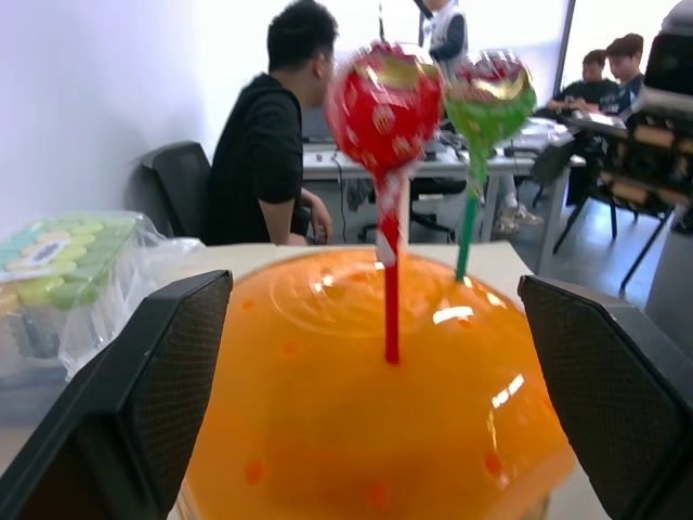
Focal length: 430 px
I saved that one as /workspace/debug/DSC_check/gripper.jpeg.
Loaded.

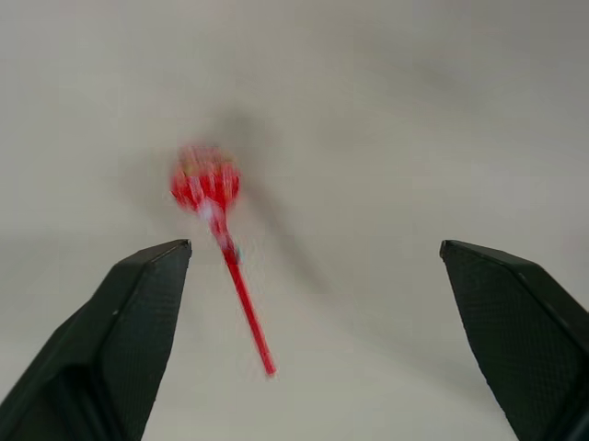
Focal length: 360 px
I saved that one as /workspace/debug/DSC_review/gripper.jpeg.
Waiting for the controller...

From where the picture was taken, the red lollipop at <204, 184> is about 14.7 centimetres away.
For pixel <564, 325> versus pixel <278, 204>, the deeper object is pixel <278, 204>.
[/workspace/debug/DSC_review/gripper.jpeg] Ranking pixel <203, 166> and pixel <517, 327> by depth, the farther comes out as pixel <203, 166>.
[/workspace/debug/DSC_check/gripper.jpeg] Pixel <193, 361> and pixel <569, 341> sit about 7.0 centimetres from each other.
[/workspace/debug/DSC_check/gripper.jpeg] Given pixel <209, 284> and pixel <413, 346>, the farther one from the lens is pixel <413, 346>.
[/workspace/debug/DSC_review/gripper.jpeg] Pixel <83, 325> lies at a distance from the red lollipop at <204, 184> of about 9.2 centimetres.
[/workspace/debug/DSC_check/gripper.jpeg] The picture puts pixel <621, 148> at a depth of 23.8 centimetres.
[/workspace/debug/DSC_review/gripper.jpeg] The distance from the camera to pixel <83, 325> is 6.1 centimetres.
